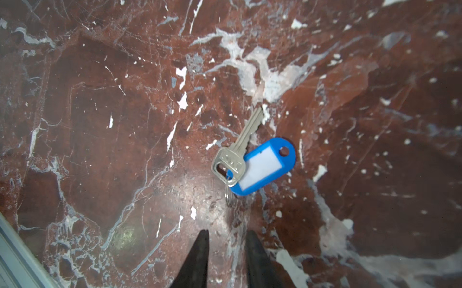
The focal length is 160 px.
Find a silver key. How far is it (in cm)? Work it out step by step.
Position in the image: (228, 161)
Opposite edges: (222, 180), (259, 107)
Size in pixels = √((259 - 222)² + (180 - 107)²) = 82 px
True size ≈ 5.4 cm
Depth = focal length × true size / size in pixels = 160 × 5.4 / 82 = 10.5 cm
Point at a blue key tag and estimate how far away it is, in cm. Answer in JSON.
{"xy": [270, 161], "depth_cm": 10.5}
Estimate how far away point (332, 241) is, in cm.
9.3
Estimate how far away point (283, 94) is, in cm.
10.7
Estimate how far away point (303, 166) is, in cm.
10.0
